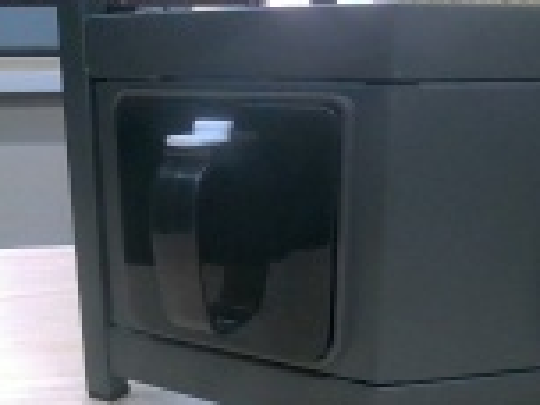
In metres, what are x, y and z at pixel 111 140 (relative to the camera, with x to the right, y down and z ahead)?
(-0.057, -0.022, 0.280)

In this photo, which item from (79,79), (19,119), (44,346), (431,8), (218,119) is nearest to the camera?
(431,8)

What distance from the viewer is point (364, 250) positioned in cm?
23.8

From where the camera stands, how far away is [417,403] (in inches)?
9.79

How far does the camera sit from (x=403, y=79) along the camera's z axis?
22.9cm

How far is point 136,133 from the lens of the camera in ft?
0.89

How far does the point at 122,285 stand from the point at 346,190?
10.1 cm

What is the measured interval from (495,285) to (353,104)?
0.07 metres

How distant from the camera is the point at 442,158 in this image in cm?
23.6

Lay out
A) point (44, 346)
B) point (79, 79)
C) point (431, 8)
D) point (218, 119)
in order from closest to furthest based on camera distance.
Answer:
point (431, 8) → point (218, 119) → point (79, 79) → point (44, 346)

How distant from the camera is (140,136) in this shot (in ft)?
0.89

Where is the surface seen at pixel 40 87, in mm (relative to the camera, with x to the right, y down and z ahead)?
(-453, -224, 1533)

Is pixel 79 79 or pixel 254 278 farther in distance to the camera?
pixel 79 79

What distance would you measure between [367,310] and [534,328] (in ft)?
0.20

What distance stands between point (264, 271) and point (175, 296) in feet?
0.10

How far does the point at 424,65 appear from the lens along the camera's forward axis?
0.23 metres

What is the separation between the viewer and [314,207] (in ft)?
0.80

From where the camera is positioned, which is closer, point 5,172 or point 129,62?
point 129,62

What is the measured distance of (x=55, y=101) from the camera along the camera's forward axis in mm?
1564

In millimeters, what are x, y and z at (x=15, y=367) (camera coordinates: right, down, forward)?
(-118, 77, 346)

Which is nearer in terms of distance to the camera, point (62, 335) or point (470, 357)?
point (470, 357)

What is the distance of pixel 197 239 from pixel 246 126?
0.04 metres

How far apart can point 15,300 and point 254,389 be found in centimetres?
24.1
